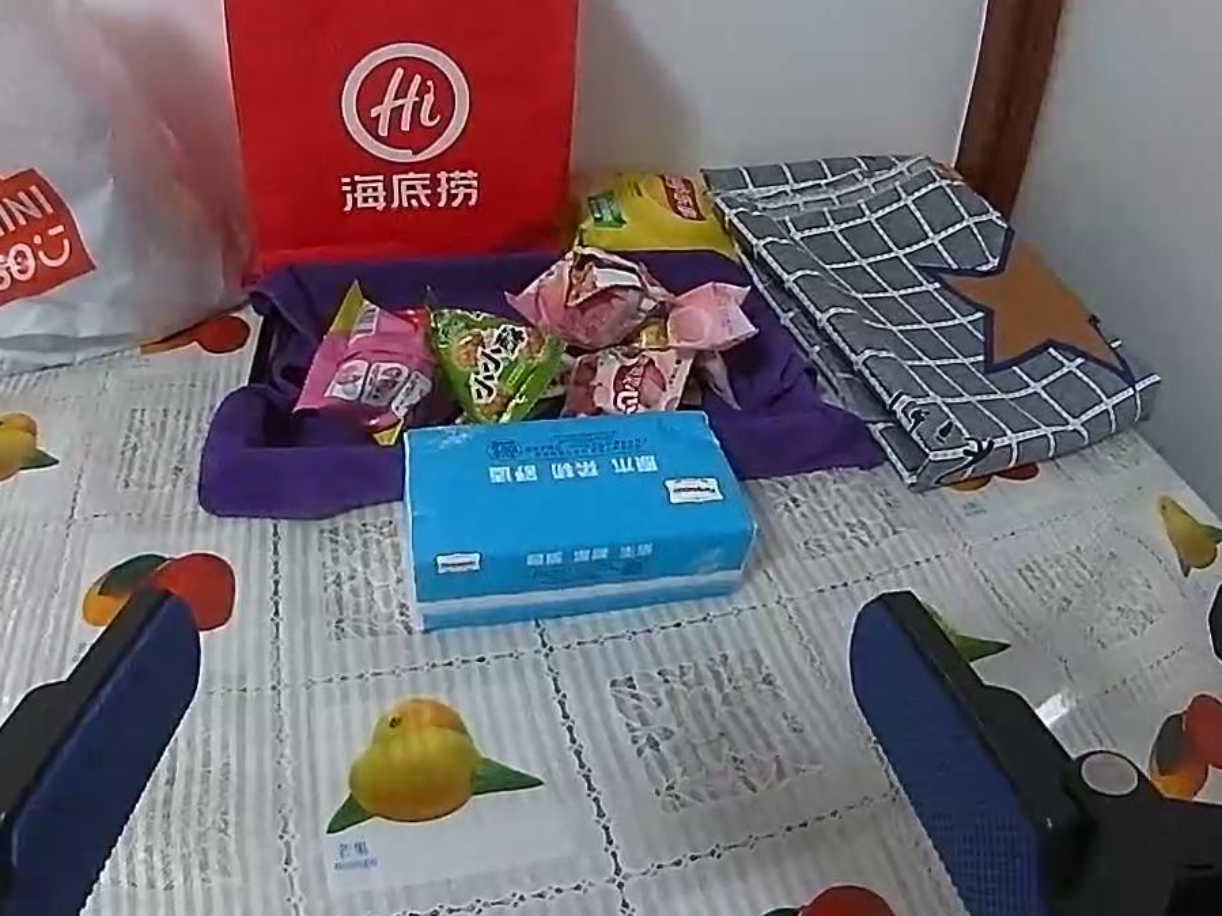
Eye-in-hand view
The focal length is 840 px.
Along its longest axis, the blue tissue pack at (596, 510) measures 0.152 meters.
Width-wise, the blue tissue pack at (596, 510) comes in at 0.092 meters.
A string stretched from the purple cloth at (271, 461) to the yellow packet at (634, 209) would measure 0.360 meters.
